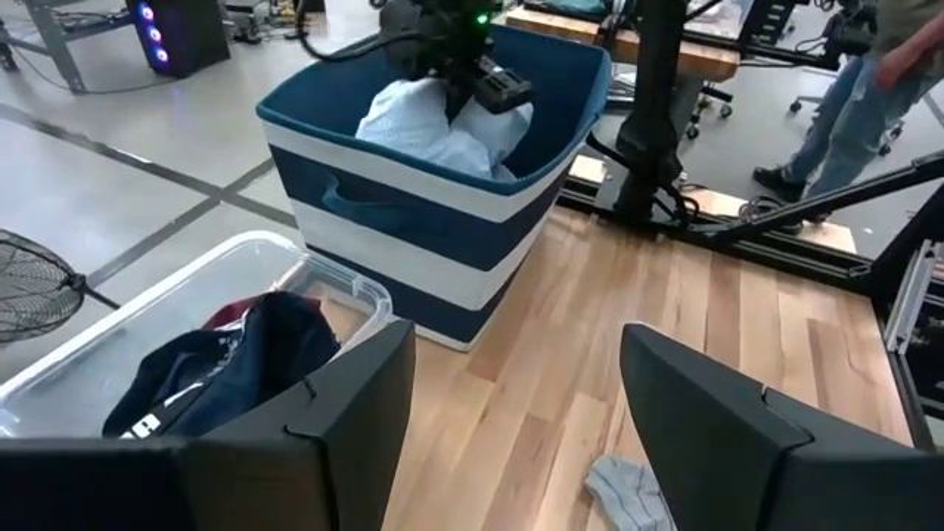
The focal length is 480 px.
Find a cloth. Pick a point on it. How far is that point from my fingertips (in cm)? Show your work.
Where the fingertips would meet: at (519, 353), depth ≈ 11.0 cm
Cloth: at (466, 145), depth ≈ 48.0 cm
Ahead = object depth - fingertip depth = 48.0 - 11.0 = 37.0 cm
Right of the fingertips ≈ -1.9 cm
Down from the fingertips ≈ -14.4 cm
Total distance = √(ahead² + right² + down²) = √(37.0² + (-1.9)² + (-14.4)²) = 39.7 cm
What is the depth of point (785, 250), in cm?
77.1
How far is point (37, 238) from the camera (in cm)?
196.2
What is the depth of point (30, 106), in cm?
276.6
